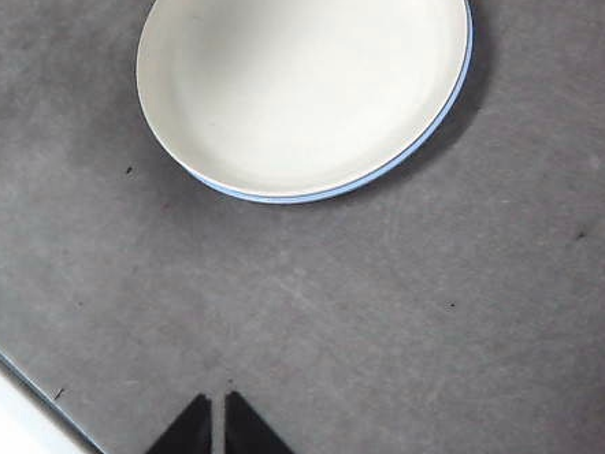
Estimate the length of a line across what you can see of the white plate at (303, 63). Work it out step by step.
Real size ≈ 21.2 cm
Opposite edges: (137, 71), (464, 71)
Size in pixels = 464 − 137 = 327 px
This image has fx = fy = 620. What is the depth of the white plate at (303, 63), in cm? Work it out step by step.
Distance from the camera = focal length × real size ÷ size in pixels = 620 × 21.2 ÷ 327 = 40.2 cm
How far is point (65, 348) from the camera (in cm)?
40.2
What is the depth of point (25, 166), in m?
0.46
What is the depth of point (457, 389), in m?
0.32
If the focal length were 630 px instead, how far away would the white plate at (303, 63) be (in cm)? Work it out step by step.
Distance from the camera = focal length × real size ÷ size in pixels = 630 × 21.2 ÷ 327 = 40.8 cm
